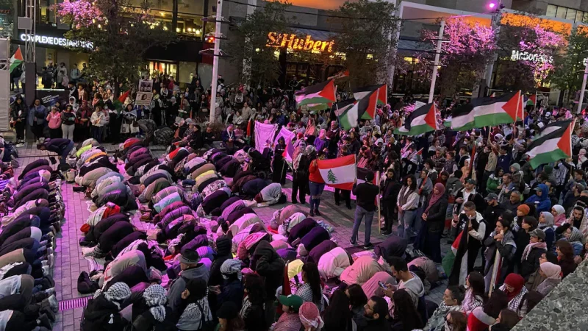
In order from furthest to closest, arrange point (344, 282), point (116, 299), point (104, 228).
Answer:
point (104, 228) → point (344, 282) → point (116, 299)

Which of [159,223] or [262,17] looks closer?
[159,223]

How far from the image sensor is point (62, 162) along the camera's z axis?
44.2 ft

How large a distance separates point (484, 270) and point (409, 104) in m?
20.3

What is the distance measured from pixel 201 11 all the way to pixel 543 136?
77.6ft

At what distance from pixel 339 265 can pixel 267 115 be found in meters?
12.0

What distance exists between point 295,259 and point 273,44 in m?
18.5

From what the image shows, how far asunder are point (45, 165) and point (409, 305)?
9.27 meters

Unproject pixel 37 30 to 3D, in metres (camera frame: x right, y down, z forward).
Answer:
(-13.02, -6.84, 26.28)

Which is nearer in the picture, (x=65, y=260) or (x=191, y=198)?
(x=65, y=260)

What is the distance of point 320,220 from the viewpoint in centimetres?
1179

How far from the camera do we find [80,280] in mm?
7980

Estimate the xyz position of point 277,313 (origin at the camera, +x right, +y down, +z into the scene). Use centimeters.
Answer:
(-22, 193, 677)

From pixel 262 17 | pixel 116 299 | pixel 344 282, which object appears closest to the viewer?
pixel 116 299

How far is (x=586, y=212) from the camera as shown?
8.70m

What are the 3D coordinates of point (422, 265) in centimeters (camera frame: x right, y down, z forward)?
(211, 164, 848)

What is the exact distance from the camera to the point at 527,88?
34.8 m

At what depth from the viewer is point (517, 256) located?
8117mm

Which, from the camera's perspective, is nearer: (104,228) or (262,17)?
(104,228)

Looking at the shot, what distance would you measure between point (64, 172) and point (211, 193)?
14.8 ft

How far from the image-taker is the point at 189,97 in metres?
22.0

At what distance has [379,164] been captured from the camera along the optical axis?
12.6m

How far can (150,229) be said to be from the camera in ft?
33.3
